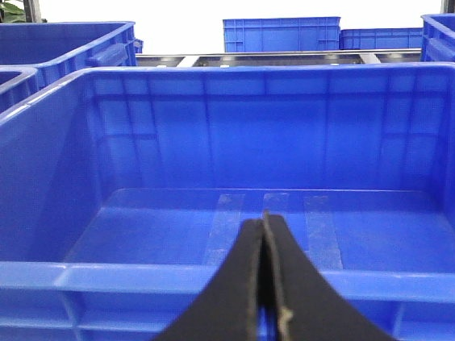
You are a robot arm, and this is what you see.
To aim at the empty blue box @ [48, 276], where should the TCP go, across and up or down? Reply in plain English. -> Relative to where the gripper currently aims, the empty blue box @ [48, 276] lies 9.1 cm to the left and 4.3 cm down.
Is the empty blue box @ [48, 276] beyond where the jaws end up after a 2.7 cm advance along their pointing direction? -> yep
